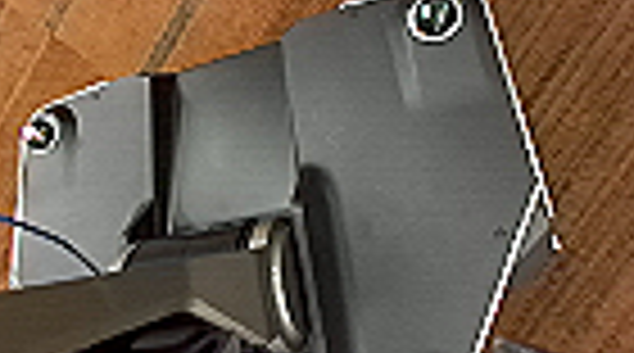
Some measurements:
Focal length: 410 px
What distance separates the point at (x=400, y=65) from the camera in inches? Leave out the unit.
Answer:
17.1
Which is the closer of the two, the point at (x=455, y=310) or the wooden floor at (x=618, y=83)? If it isn't there, say "skip".
Answer:
point at (x=455, y=310)
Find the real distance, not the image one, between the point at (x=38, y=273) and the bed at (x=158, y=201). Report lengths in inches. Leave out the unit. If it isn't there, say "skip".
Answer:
skip
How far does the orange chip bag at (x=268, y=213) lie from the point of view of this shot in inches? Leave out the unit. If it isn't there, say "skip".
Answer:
skip
Is it the point at (x=590, y=42) or the point at (x=74, y=205) that's closer to the camera?
Answer:
point at (x=74, y=205)
